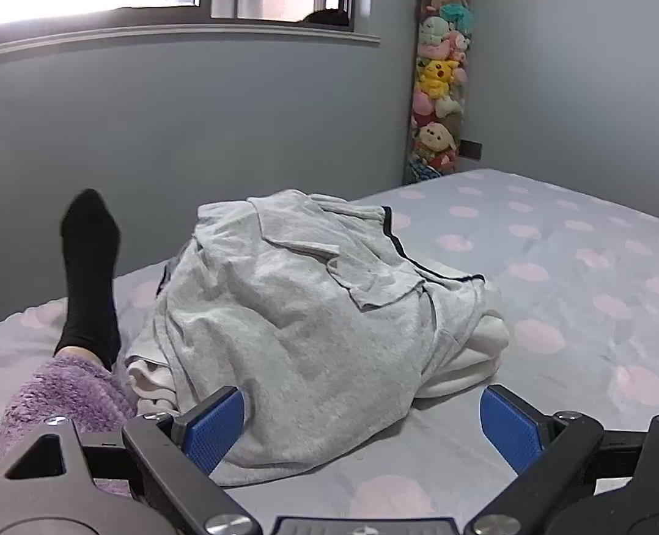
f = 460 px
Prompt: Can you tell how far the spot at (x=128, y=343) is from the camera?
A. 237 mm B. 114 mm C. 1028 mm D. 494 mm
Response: D

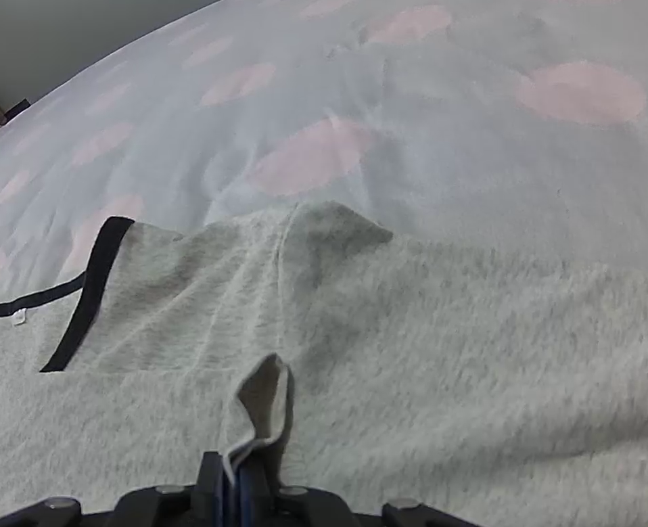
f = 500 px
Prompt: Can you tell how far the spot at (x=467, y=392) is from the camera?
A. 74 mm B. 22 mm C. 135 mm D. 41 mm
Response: C

